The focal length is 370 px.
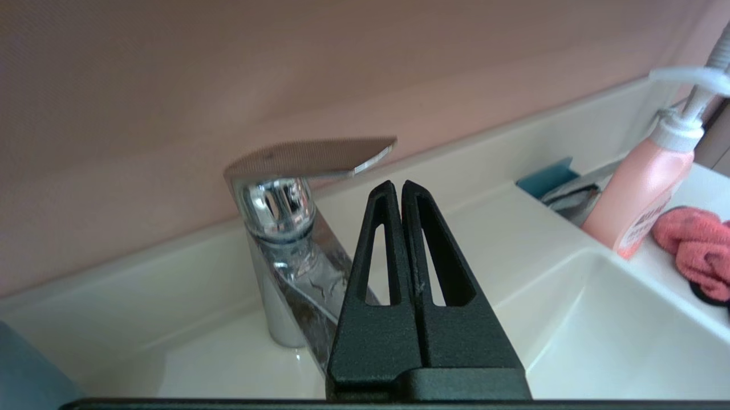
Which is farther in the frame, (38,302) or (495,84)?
(495,84)

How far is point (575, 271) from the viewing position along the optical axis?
0.360m

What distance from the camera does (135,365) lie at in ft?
0.931

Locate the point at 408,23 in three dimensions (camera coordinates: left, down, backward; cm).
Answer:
(-3.2, -14.1, -27.3)

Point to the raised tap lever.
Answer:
(311, 159)

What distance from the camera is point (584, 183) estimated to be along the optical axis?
405 mm

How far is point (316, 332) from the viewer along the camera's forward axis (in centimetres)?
17.9

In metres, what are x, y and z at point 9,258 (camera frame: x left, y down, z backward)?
(0.212, 0.029, -0.217)

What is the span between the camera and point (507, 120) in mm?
406

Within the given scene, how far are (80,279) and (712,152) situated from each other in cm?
105.9

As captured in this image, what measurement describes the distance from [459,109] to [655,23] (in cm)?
31.5

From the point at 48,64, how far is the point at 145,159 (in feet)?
0.217

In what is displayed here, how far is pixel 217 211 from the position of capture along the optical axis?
27.7 cm

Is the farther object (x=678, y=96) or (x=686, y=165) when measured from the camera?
(x=678, y=96)

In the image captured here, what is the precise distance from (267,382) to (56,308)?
0.150 m

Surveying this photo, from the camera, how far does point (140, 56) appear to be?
0.197m

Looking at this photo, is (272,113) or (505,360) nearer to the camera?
(505,360)

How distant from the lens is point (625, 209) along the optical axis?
35.0 centimetres
